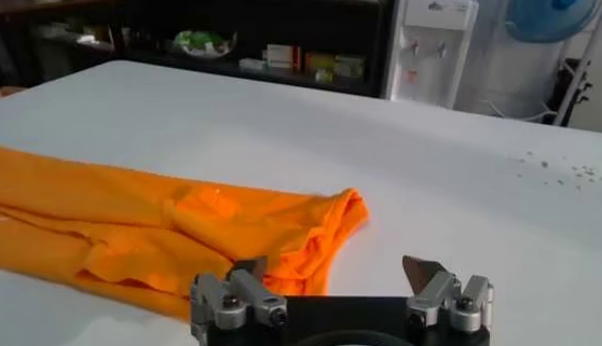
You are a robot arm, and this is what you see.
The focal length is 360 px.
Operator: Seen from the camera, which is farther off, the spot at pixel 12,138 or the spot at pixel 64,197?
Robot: The spot at pixel 12,138.
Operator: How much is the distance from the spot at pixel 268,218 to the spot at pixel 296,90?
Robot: 0.399 m.
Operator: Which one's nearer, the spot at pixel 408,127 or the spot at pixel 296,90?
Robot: The spot at pixel 408,127.
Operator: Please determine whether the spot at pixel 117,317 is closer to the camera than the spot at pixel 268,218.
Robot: Yes.
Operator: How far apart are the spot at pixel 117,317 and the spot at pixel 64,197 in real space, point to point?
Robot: 0.167 m.
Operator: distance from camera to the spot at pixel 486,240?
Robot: 0.352 m.
